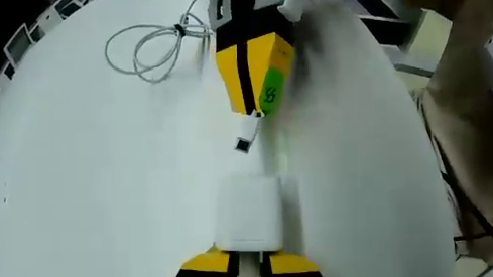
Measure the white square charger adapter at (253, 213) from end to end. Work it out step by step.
Real size ≈ 3.1 cm
Opposite edges: (218, 213), (281, 213)
Size in the image = 281 - 218 = 63 px
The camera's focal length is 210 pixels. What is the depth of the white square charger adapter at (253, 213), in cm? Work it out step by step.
Depth = focal length · real size / size in the image = 210 · 3.1 / 63 = 10.3 cm
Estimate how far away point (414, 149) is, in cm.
13.6
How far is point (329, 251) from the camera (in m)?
0.120
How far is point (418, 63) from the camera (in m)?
0.366
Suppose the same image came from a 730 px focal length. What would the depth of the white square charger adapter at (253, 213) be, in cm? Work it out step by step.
Depth = focal length · real size / size in the image = 730 · 3.1 / 63 = 35.9 cm
